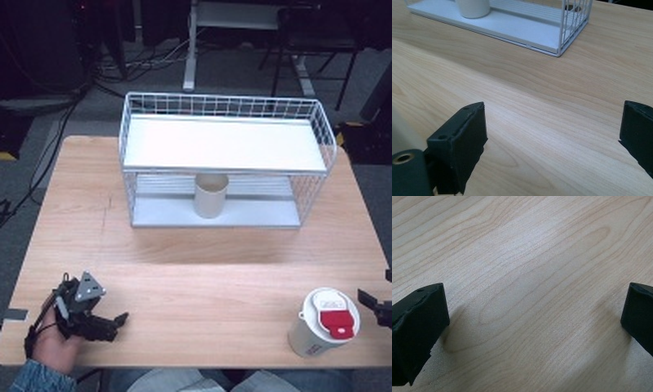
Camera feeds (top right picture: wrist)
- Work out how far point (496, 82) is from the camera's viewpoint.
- 266 millimeters
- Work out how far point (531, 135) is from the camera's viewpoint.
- 202 millimeters
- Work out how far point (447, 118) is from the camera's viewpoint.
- 226 millimeters
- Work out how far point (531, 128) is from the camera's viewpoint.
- 208 millimeters
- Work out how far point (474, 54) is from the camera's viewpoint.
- 317 millimeters
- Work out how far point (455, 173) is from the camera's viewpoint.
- 64 millimeters
